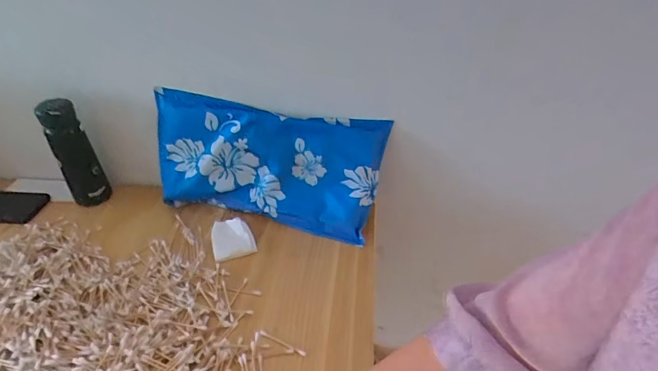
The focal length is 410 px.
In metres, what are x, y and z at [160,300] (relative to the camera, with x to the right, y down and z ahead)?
(-0.230, 0.157, 0.556)

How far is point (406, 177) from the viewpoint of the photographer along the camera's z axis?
0.715 meters

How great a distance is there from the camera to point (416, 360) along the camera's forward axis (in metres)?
0.329

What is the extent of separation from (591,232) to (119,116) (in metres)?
0.894

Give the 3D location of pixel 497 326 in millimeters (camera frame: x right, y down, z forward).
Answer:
(132, 110, 318)

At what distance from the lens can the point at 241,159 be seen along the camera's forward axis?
0.659 m

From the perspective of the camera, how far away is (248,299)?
571 millimetres

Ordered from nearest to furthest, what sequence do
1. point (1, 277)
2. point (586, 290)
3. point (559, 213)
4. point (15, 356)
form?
point (586, 290)
point (15, 356)
point (1, 277)
point (559, 213)

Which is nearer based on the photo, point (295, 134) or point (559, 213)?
point (295, 134)

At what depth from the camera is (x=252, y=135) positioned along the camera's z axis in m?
0.640

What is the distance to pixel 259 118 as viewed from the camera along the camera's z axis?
0.628m

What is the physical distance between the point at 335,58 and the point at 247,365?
389 mm

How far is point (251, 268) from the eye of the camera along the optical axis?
60.8cm

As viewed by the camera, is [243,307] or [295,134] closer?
[243,307]

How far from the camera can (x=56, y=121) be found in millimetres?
633

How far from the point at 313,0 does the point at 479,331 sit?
1.069 ft

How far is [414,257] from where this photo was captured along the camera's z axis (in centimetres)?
83.6

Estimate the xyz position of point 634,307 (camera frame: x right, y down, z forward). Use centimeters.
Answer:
(17.8, 7.1, 23.7)

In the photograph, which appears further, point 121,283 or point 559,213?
point 559,213

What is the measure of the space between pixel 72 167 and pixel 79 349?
330 mm

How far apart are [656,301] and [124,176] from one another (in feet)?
2.673

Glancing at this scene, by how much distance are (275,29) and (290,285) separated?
1.148 feet

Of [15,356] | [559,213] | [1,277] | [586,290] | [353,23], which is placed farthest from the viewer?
[559,213]
